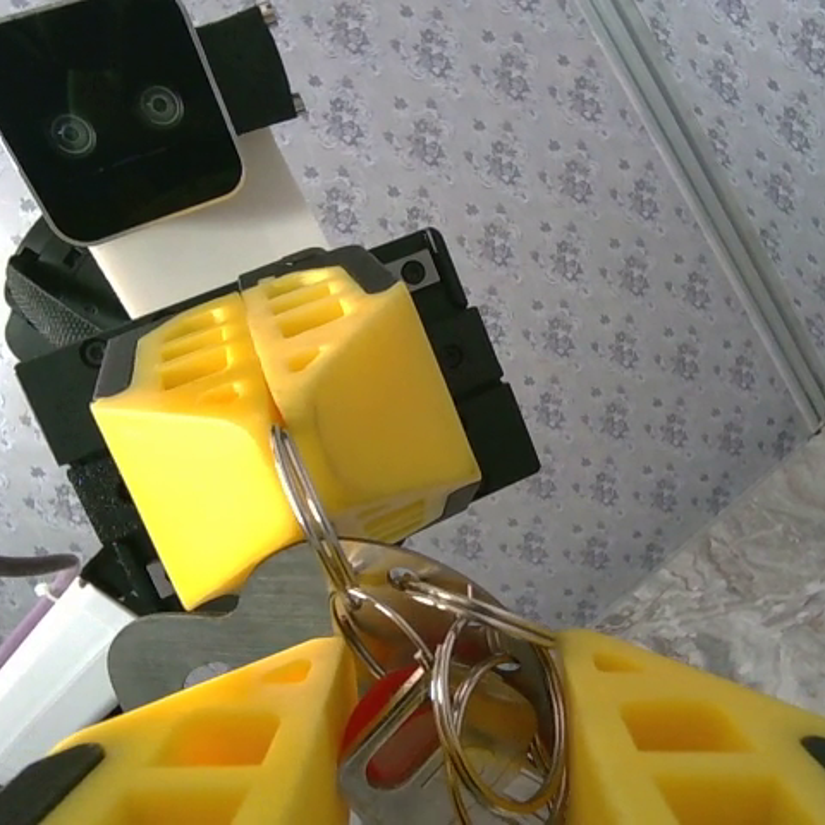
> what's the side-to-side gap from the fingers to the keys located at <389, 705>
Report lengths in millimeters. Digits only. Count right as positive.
-7
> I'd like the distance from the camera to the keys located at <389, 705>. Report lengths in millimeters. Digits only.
79
